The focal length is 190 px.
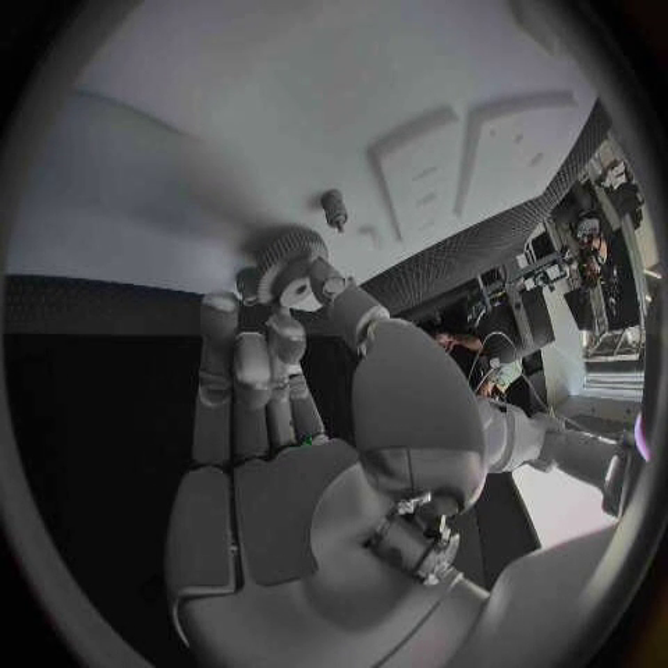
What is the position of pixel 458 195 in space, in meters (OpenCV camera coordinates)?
(0.114, -0.097, 0.124)

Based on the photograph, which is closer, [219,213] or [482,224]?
[219,213]

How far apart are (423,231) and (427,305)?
1273mm

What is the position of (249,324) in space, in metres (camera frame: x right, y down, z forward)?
(-0.119, -0.011, 0.272)

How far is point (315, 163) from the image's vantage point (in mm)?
82

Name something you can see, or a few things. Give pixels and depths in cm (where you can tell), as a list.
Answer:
- gear [284,263]: 12.4 cm
- short peg [334,209]: 10.1 cm
- board [279,98]

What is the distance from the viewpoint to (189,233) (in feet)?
0.289

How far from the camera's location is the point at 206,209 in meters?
0.080

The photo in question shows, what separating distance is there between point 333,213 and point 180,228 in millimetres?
90

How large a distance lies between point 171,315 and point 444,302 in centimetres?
145.0

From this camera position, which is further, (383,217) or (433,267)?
(433,267)

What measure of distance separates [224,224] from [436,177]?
139 millimetres

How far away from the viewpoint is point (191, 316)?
0.587 ft

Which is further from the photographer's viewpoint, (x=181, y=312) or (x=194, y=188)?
(x=181, y=312)

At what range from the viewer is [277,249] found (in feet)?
0.386

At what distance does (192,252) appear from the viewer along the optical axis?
0.102 metres

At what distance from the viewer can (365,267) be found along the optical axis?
0.223m

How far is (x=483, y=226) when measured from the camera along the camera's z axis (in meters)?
0.195
